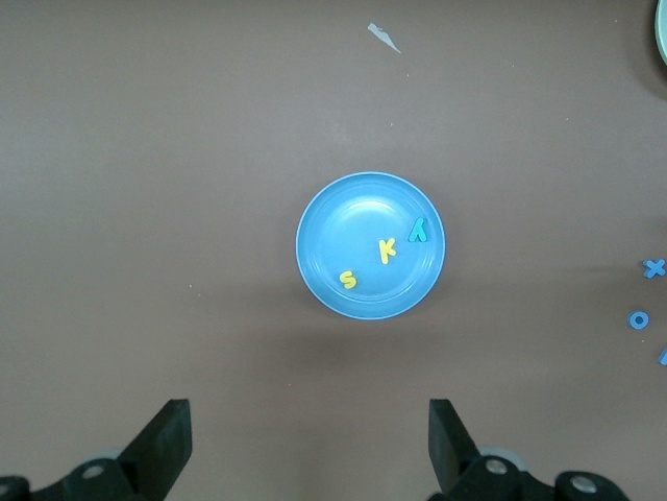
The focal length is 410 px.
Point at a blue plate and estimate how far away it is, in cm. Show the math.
Location: (369, 234)
Endpoints: (296, 245), (444, 245)
Size in pixels = 444 - 296 = 148 px
Physical size ≈ 19.6 cm
Depth = focal length · physical size / size in pixels = 410 · 19.6 / 148 = 54.3 cm
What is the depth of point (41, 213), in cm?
57.1
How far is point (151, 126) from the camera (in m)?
0.550
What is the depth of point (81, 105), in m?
0.550
